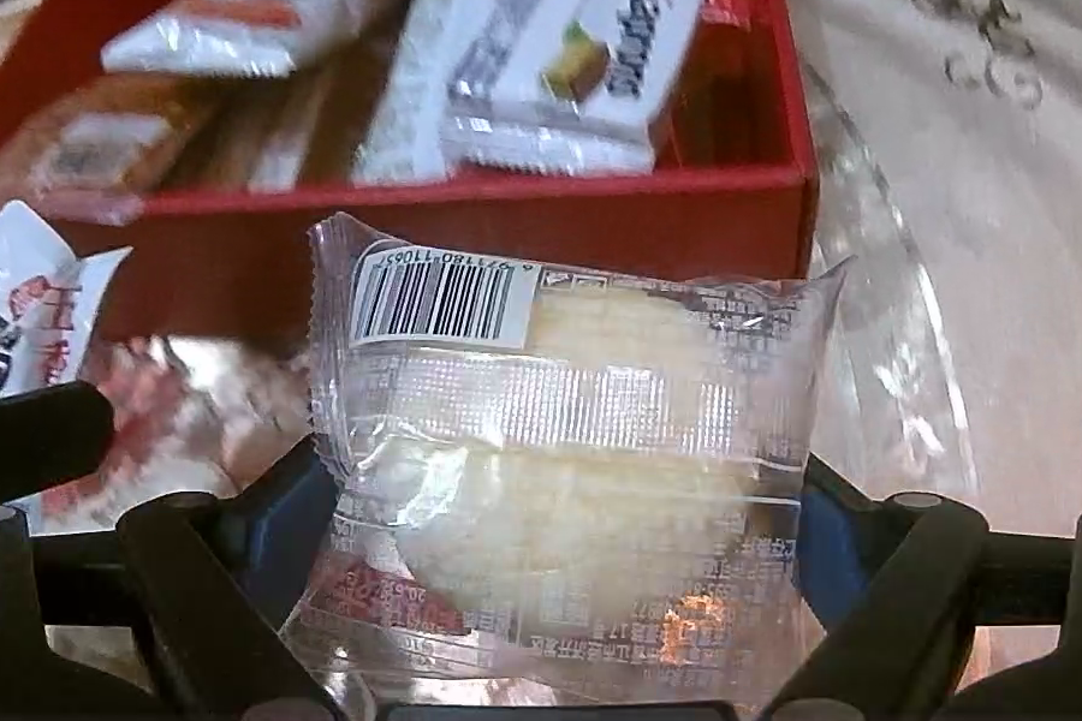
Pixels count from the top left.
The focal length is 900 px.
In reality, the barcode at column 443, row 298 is 1.3 centimetres wide.
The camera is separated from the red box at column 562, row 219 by 22.0 centimetres.
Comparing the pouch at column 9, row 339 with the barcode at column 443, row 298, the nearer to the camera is the barcode.
